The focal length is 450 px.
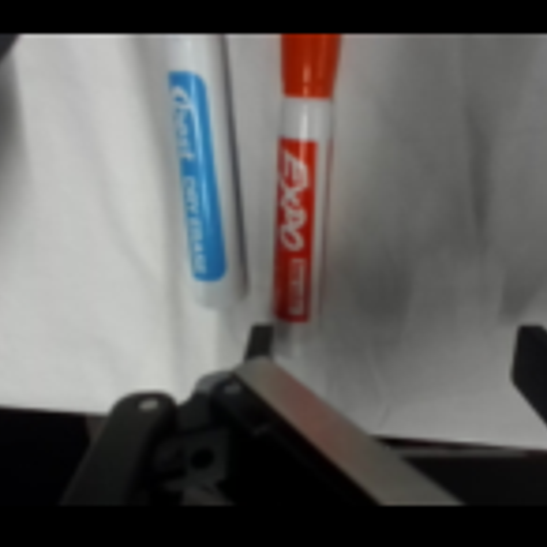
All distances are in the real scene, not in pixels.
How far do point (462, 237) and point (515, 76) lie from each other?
2.15 inches

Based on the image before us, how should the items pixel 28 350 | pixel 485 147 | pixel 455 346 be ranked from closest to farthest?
pixel 485 147, pixel 455 346, pixel 28 350

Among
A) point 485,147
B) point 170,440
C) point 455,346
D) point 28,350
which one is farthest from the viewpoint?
point 28,350

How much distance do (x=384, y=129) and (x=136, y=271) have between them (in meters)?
0.106

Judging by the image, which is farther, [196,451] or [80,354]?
[80,354]

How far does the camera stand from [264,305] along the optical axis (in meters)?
0.180

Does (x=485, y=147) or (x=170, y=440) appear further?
(x=485, y=147)

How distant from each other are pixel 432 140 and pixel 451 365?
92 millimetres

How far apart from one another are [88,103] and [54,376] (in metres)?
0.118

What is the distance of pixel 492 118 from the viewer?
0.471 feet

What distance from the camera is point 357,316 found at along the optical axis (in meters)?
0.178

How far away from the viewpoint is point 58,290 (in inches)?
7.32

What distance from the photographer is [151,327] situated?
189 millimetres

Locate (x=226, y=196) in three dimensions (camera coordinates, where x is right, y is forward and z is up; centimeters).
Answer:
(-1.5, 15.3, 2.6)

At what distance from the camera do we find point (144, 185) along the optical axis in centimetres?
16.5

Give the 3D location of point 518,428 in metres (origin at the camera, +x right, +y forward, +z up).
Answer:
(0.107, 0.191, -0.068)

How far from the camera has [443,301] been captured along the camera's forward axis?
6.74 inches

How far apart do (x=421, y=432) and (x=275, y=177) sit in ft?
0.423

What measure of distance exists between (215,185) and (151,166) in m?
0.027

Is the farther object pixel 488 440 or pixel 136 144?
pixel 488 440

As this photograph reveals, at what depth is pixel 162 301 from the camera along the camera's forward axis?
0.603 feet

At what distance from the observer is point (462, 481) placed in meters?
0.080

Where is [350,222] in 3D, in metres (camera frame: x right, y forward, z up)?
(0.028, 0.163, 0.018)
